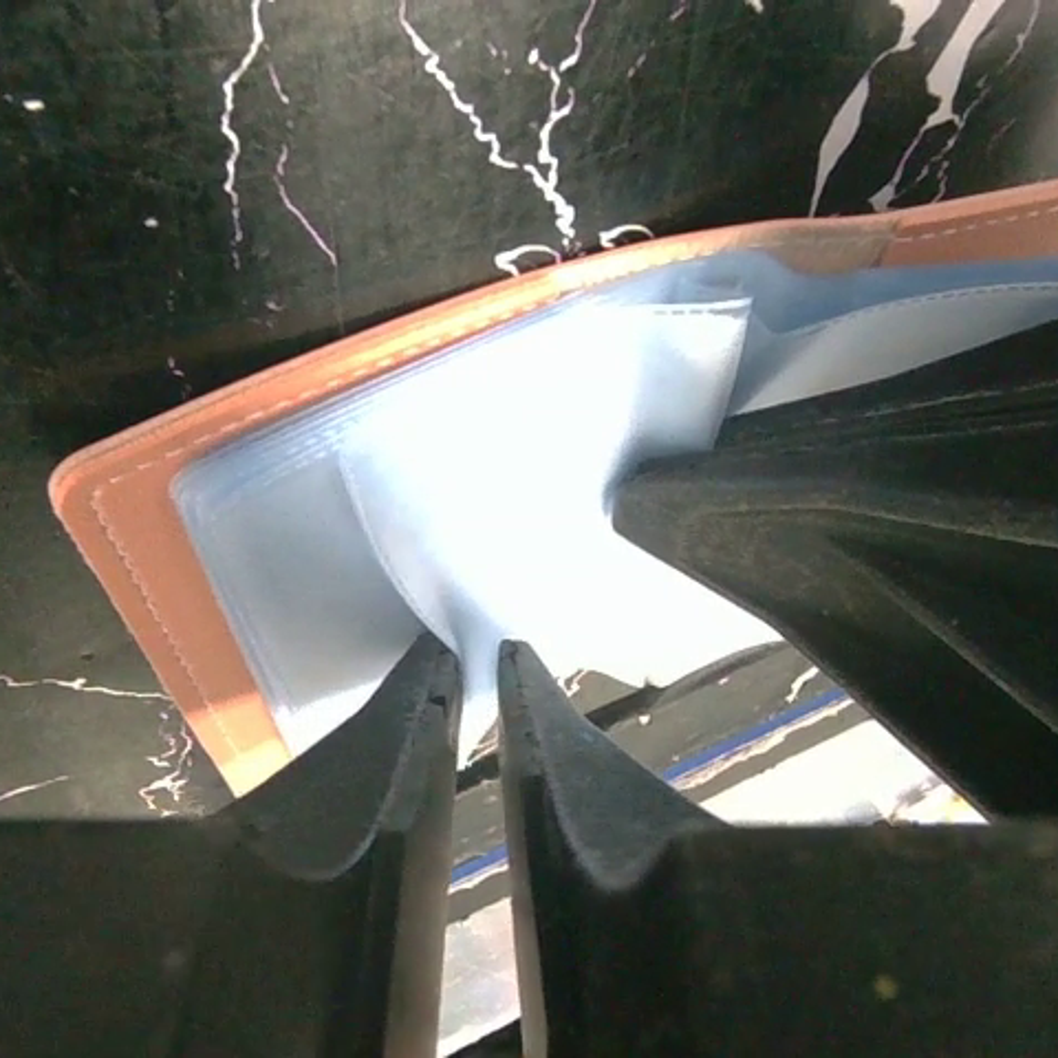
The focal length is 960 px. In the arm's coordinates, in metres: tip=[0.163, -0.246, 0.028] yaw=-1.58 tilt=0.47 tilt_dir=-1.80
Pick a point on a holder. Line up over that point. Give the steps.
Holder: at (148, 497)
Going straight down, the gripper lands at: (440, 592)
Offset right in the image ~ -0.034 m
Offset up in the image ~ 0.051 m
Image right, in the arm's axes = (cos(yaw), sin(yaw)) = (cos(-1.58), sin(-1.58)) = (-0.009, -1.000)
Image up, in the arm's axes = (-sin(yaw), cos(yaw)) = (1.000, -0.009)
Move = offset right * image right + offset up * image up = -0.034 * (-0.009, -1.000) + 0.051 * (1.000, -0.009) = (0.051, 0.034) m
Target = tip + move = (0.163, -0.246) + (0.051, 0.034) = (0.214, -0.212) m
Distance to move = sqrt(0.051**2 + 0.034**2) = 0.061 m
Lined up already (within 0.02 m)? 0.061 >= 0.02, so no
